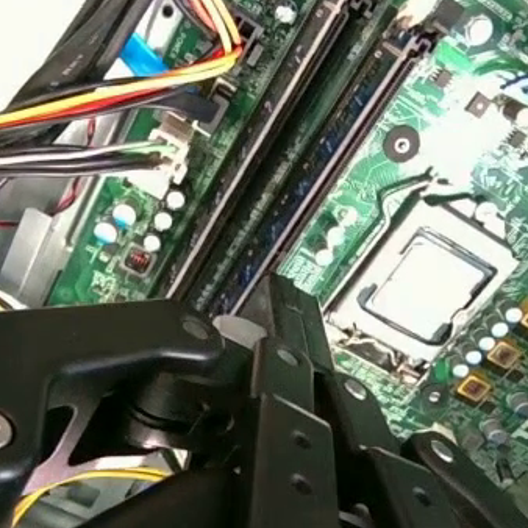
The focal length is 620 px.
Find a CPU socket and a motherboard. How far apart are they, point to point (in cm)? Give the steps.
CPU socket: pixel (419, 283), depth ~ 22.6 cm
Motherboard: pixel (485, 166), depth ~ 20.8 cm
Gap across the image ~ 4.1 cm
Depth gap = 22.6 - 20.8 = 1.8 cm
Total distance = sqrt(gap across the image**2 + depth gap**2) = sqrt(4.1**2 + 1.8**2) = 4.5 cm
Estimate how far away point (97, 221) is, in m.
0.221
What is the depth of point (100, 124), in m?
0.204
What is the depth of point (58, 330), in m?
0.096
